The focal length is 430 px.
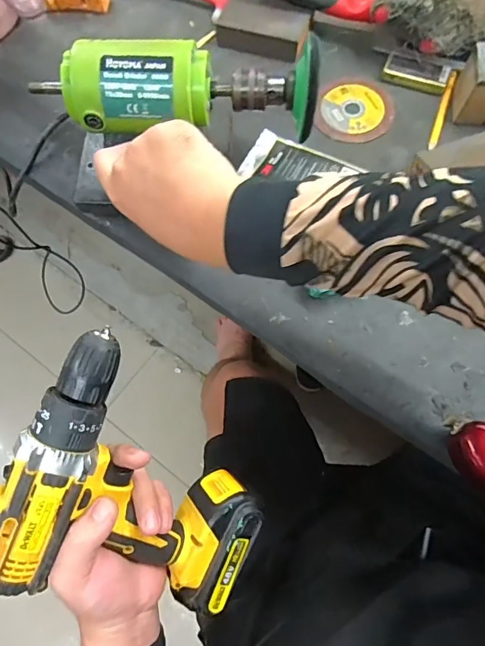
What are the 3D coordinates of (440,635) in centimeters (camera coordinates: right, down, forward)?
(13.3, 21.2, 29.1)

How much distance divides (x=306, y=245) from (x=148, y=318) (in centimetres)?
99.3

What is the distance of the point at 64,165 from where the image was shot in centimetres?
48.1

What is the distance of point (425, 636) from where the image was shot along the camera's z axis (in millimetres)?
290

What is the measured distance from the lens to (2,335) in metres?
1.182

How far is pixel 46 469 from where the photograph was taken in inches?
11.05

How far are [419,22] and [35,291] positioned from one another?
1124 mm

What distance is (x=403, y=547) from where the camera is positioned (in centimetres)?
43.3

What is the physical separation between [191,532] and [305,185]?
0.290 metres

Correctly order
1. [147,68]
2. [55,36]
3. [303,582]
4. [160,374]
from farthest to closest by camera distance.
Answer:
[160,374]
[55,36]
[303,582]
[147,68]

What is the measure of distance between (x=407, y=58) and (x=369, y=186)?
346mm

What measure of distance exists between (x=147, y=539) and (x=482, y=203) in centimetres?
32.5

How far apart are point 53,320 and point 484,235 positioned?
1.177 metres

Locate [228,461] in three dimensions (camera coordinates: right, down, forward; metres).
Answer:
(-0.018, 0.177, 0.538)

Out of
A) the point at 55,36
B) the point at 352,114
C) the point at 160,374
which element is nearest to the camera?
the point at 352,114

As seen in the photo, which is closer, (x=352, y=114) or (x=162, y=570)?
(x=162, y=570)

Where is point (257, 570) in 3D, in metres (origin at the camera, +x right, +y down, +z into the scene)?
(0.016, 0.272, 0.462)

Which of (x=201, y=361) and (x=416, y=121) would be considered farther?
(x=201, y=361)

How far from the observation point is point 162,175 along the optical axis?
0.307m

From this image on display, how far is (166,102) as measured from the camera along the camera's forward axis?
35.9 centimetres

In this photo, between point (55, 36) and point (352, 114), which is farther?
point (55, 36)

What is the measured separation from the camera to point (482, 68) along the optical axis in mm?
441

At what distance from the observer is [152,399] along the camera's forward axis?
1.122 metres
